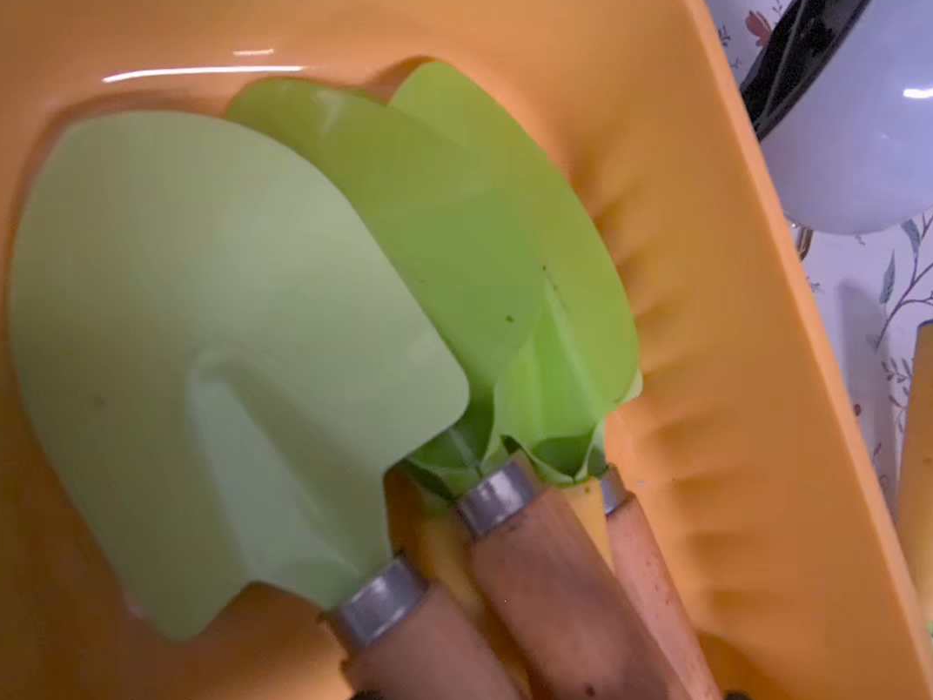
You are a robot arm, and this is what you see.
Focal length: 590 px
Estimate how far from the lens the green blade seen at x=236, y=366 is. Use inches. Roughly 4.2 in
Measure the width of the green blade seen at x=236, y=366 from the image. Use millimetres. Roughly 70 mm
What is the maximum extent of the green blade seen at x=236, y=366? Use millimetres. Roughly 102 mm
